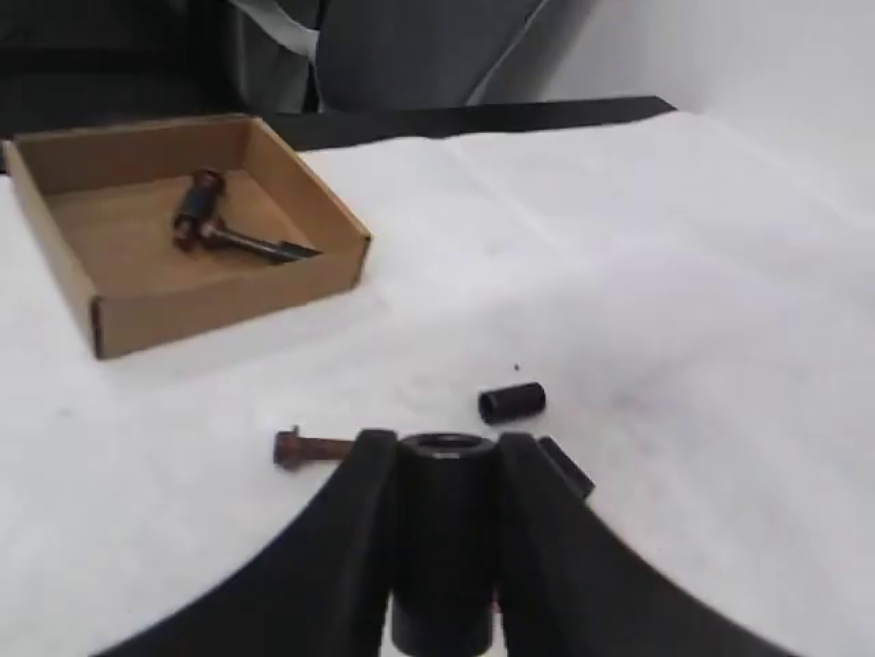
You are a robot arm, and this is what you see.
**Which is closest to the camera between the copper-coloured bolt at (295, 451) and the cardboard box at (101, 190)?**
It's the copper-coloured bolt.

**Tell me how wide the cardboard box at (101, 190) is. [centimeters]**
It's about 15.7 centimeters across.

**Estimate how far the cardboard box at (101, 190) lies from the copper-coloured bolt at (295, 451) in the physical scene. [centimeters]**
About 24.4 centimeters, straight-line.

